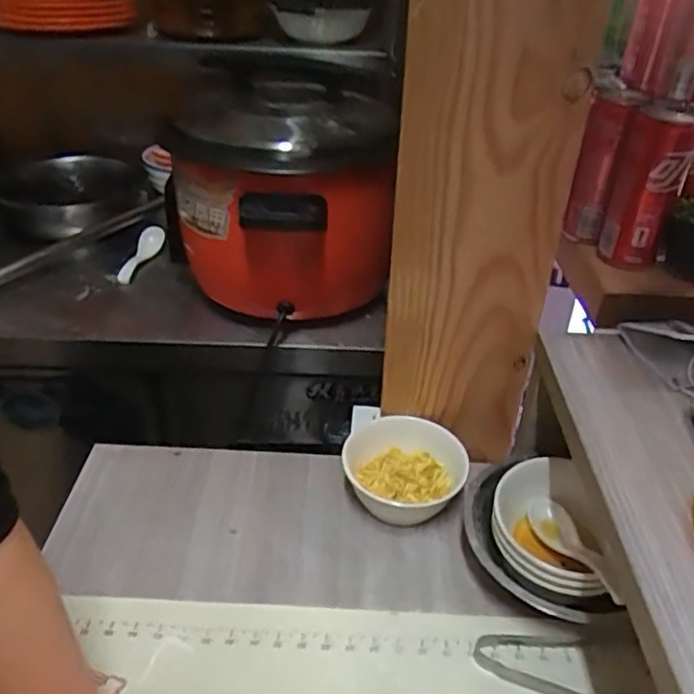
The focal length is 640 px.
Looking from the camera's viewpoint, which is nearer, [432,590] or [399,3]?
[432,590]

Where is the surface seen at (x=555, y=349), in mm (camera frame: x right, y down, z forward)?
(194, 2, 600)

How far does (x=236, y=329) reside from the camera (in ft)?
2.81

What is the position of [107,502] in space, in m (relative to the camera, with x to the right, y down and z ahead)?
(-0.243, 0.157, 0.654)

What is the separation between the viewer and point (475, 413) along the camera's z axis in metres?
0.70

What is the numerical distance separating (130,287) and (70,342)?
124 millimetres

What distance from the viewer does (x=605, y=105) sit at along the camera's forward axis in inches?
23.92

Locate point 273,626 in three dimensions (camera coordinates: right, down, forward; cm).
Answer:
(-6.2, 23.4, 53.9)

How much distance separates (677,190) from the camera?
1.988ft

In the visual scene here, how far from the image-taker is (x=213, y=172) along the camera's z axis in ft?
2.34

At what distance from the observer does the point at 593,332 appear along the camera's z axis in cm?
62.9

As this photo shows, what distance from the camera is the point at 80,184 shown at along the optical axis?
3.685 feet

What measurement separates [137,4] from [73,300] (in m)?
0.52

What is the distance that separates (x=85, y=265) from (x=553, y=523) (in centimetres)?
78.9

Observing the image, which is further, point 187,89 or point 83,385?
point 187,89

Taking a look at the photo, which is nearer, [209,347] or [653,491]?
[653,491]

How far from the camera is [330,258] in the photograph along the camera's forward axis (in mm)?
786

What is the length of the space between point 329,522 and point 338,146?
39.9 centimetres

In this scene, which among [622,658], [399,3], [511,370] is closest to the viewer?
[622,658]

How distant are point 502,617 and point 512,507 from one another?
0.10 metres

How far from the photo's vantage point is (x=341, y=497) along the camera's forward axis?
0.66 meters

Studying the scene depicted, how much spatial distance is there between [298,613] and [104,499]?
241 mm

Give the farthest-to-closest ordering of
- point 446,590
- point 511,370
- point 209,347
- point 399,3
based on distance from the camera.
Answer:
1. point 399,3
2. point 209,347
3. point 511,370
4. point 446,590
